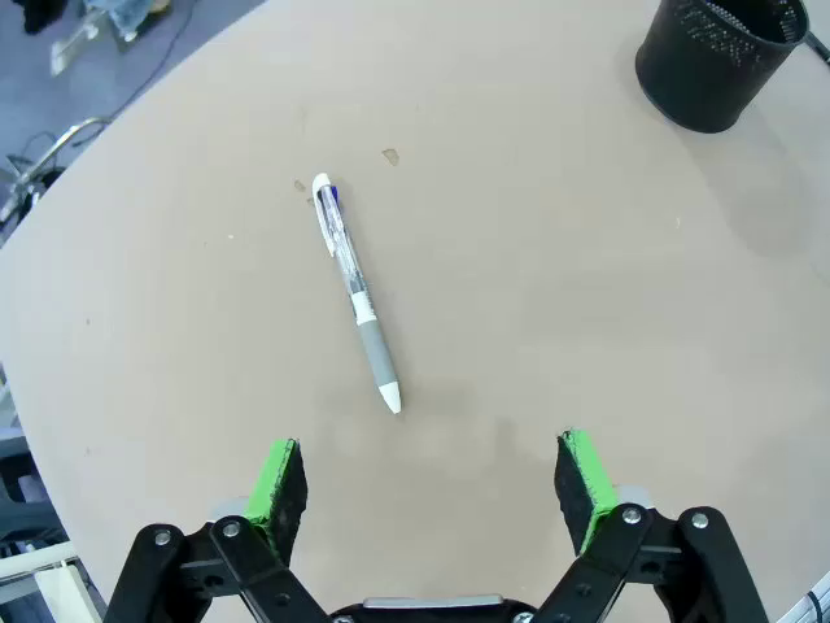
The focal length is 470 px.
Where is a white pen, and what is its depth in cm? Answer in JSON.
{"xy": [354, 292], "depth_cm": 25.4}
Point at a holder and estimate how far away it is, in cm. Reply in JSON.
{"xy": [716, 59], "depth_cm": 17.4}
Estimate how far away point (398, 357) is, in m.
0.252
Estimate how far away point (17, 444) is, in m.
1.085
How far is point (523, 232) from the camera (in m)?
0.250
